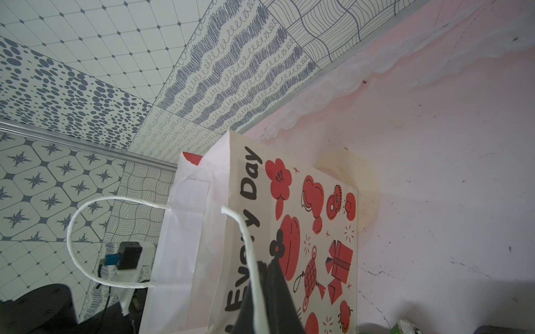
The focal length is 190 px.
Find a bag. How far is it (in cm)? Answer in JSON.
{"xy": [303, 234], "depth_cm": 20.5}
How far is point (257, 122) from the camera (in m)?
0.61
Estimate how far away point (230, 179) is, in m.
0.14
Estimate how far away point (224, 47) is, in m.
0.42
